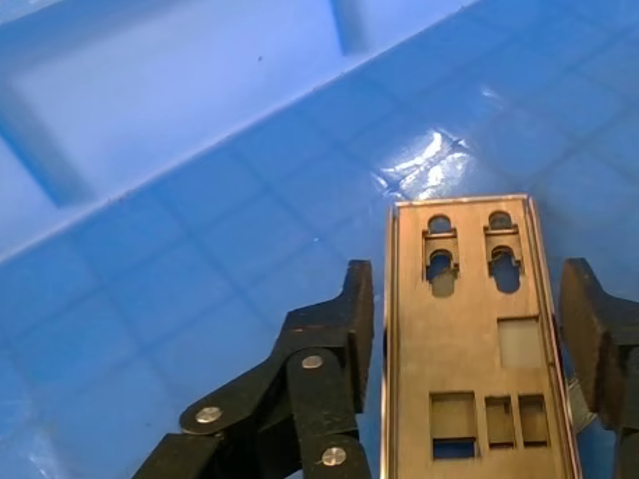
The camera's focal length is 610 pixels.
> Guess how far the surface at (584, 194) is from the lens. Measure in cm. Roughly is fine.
around 19 cm
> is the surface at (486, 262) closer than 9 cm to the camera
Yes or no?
no
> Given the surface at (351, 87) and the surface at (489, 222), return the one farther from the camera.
the surface at (351, 87)
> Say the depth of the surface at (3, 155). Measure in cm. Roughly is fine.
around 20 cm
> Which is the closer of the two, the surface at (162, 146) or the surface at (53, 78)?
the surface at (53, 78)
